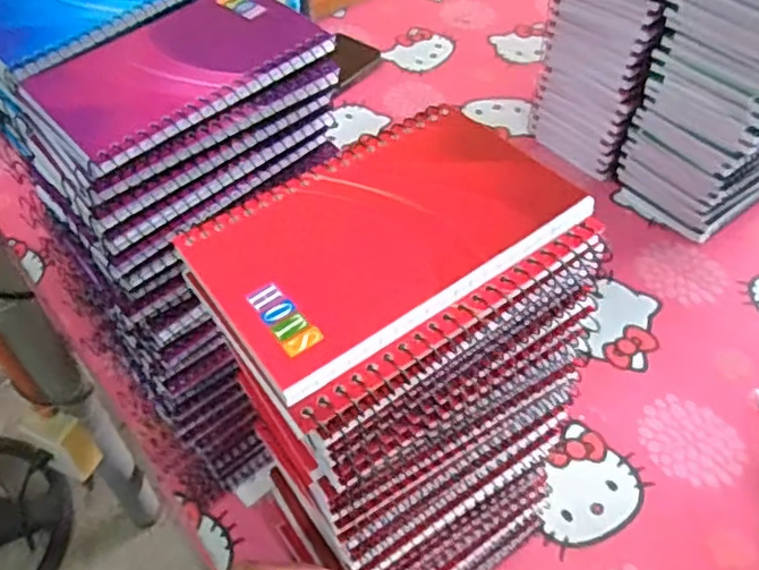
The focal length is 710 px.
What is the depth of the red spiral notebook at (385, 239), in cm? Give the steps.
Edges: (229, 339), (526, 152)
Actual size ~ 13.0 cm
Size in pixels = sqrt((526 - 229)**2 + (339 - 152)**2) = 351 px
Depth = focal length * actual size / size in pixels = 710 * 13.0 / 351 = 26.3 cm
